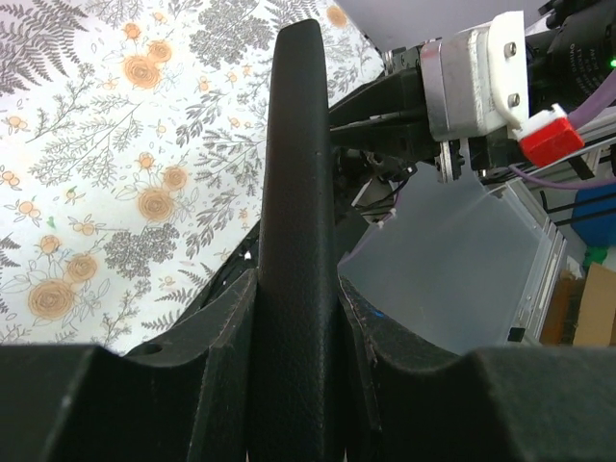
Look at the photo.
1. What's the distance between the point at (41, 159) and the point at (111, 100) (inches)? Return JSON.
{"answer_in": 4.1}
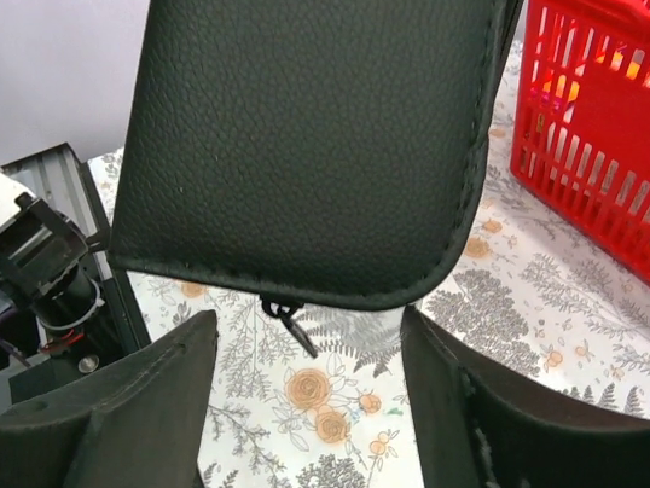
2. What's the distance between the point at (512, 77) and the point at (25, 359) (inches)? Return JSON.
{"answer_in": 29.2}
